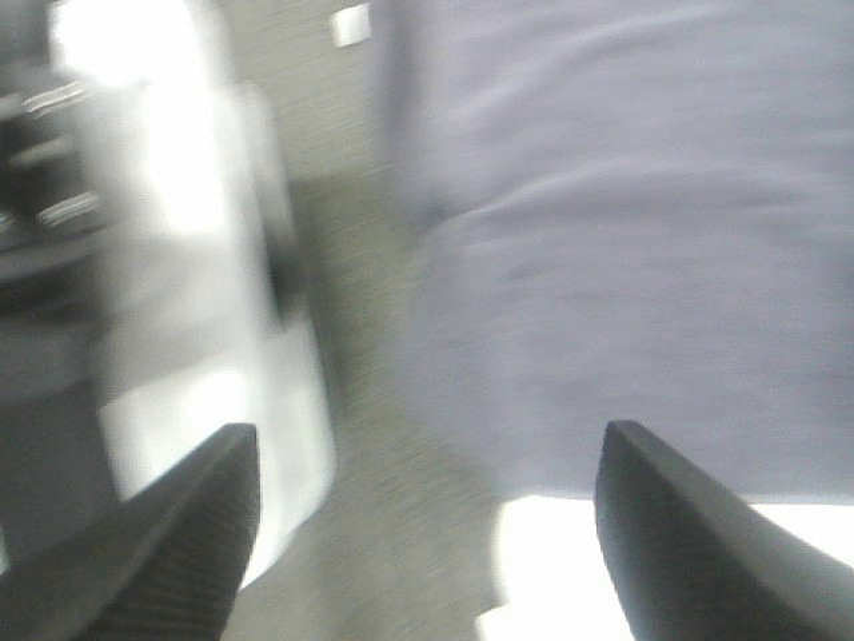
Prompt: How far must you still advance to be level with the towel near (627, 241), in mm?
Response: approx. 225 millimetres

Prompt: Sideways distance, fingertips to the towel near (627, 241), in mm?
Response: right: 107 millimetres

